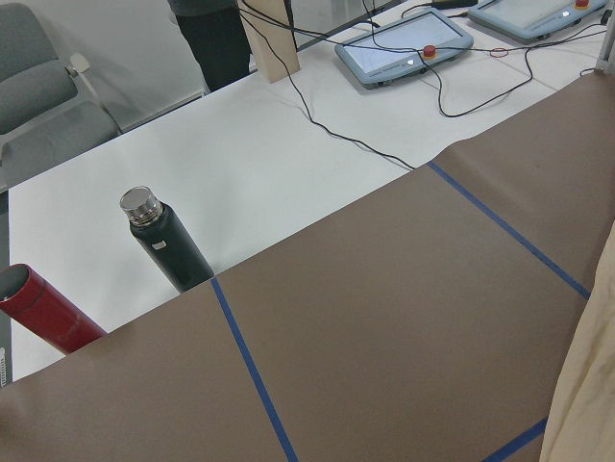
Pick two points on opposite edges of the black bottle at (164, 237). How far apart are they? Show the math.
Actual span: about 6.7 cm
Edge pixels: (145, 250), (183, 225)
Span in pixels = sqrt((183 - 145)^2 + (250 - 225)^2) = 45 px
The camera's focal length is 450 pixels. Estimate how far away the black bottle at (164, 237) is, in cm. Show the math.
Distance from the camera = focal length * actual span / span in pixels = 450 * 6.7 / 45 = 67.0 cm
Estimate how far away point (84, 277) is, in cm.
88.7
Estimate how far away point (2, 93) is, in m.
1.817
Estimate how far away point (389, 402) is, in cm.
51.6
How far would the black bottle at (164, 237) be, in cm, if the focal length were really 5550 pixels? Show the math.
Distance from the camera = focal length * actual span / span in pixels = 5550 * 6.7 / 45 = 826.3 cm
